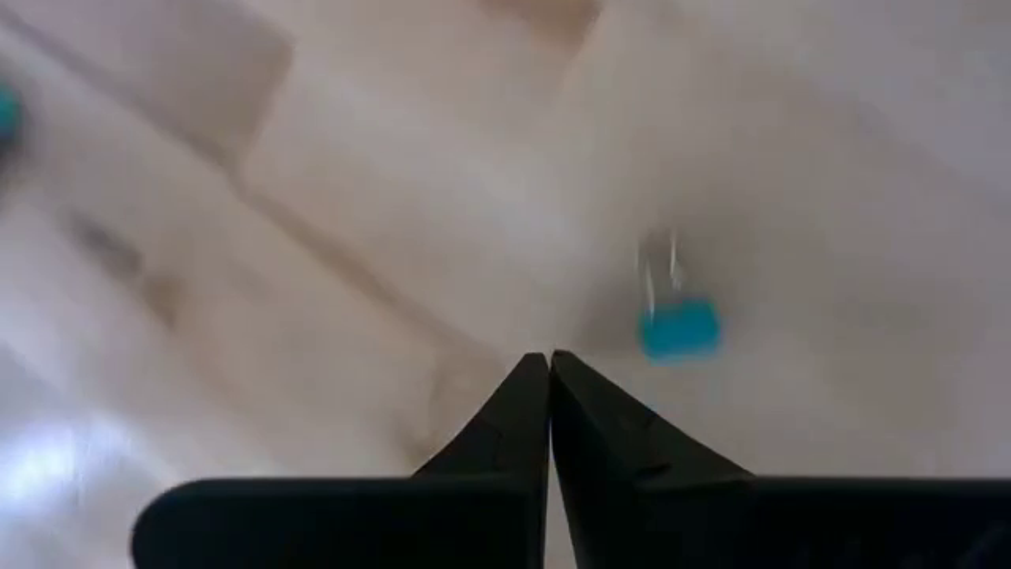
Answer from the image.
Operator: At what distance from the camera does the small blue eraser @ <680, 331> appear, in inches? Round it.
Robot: 4in
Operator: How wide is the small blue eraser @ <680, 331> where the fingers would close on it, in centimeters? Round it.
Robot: 1cm
